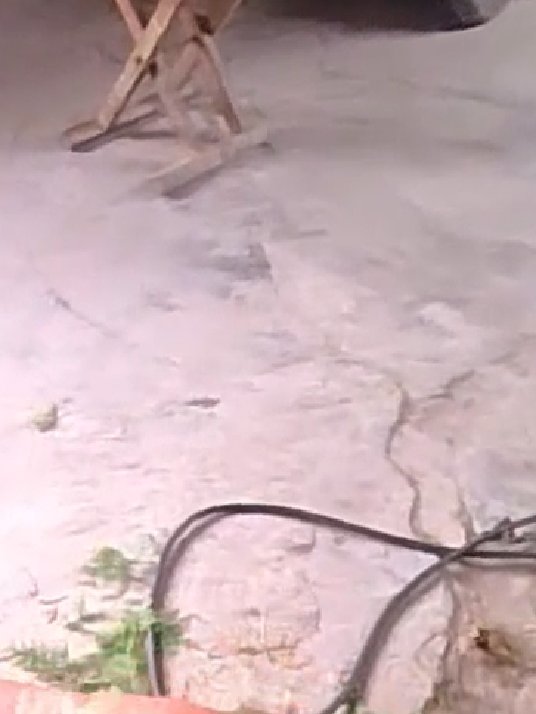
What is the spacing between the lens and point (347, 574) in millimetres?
994

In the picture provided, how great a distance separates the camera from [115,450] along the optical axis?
108.6 centimetres

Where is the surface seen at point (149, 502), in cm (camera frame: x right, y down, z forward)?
(-12.7, 15.4, 103.2)

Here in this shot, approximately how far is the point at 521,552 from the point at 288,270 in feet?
1.658

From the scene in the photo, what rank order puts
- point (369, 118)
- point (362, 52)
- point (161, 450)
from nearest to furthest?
point (161, 450), point (369, 118), point (362, 52)

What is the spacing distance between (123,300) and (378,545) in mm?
575

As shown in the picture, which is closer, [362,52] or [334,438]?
[334,438]

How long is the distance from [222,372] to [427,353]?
260 mm

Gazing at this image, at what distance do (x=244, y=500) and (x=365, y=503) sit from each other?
13.0 centimetres

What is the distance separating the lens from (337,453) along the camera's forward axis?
1.109m

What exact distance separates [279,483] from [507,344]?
0.398m

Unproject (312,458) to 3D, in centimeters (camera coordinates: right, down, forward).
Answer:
(4.6, 11.2, 110.3)

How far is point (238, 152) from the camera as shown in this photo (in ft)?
5.060

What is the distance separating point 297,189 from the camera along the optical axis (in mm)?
1485

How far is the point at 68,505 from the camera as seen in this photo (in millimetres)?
1005

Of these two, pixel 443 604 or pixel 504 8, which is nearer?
pixel 443 604

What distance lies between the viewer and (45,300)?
56.63 inches

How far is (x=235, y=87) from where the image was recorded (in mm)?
1695

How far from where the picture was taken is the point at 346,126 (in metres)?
1.691

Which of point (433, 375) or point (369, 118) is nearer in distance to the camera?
point (433, 375)

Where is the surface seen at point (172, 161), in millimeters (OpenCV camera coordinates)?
(-154, -311, 1527)

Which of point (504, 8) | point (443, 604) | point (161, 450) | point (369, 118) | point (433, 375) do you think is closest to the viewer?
point (443, 604)

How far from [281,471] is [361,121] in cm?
84.4
